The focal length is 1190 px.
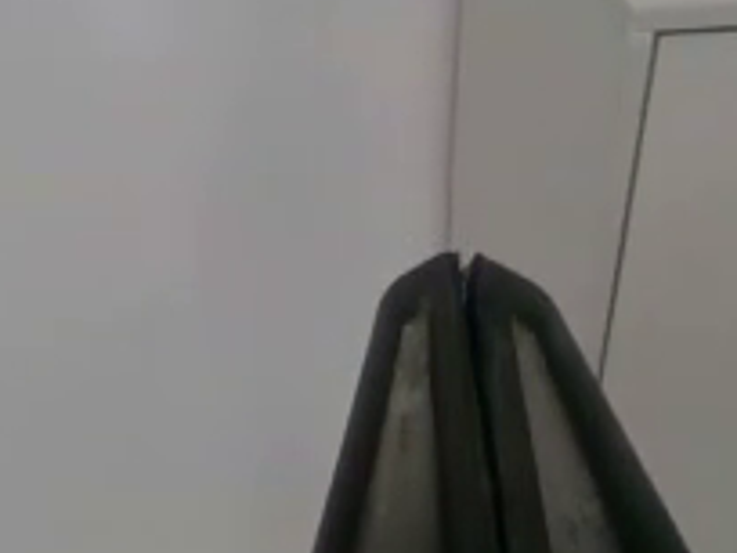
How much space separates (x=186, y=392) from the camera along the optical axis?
2.948 feet

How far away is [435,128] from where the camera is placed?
804mm

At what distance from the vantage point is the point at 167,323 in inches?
33.82

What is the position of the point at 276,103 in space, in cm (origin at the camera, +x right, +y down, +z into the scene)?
(-6.0, -11.2, 77.4)

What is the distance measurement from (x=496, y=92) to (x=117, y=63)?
0.24m

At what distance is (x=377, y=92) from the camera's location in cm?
78.2

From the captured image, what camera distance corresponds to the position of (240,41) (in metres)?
0.75

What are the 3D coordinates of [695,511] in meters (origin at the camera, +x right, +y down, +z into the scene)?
(0.180, 0.130, 0.642)

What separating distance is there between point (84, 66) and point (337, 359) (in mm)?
291

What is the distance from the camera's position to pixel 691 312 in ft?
1.82

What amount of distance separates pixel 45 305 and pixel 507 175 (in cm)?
35.7

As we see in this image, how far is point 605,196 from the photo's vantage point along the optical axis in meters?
0.51

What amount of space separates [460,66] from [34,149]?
0.28 m

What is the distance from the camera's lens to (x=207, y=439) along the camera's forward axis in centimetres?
92.9

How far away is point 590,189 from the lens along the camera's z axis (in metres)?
0.53

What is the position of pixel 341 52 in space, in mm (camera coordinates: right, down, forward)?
(-17, -142, 762)
